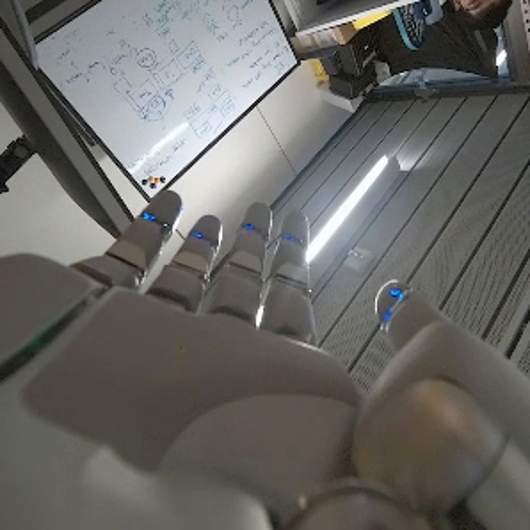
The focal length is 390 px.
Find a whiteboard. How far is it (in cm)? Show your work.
Location: (169, 57)
Endpoints: (88, 124), (267, 2)
Apparent size = √((267 - 88)² + (124 - 2)²) = 217 px
Actual size ≈ 106.5 cm
Depth = focal length · actual size / apparent size = 390 · 106.5 / 217 = 191.4 cm
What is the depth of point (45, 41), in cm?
156.6
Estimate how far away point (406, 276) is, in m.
1.715
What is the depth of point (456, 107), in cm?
237.2
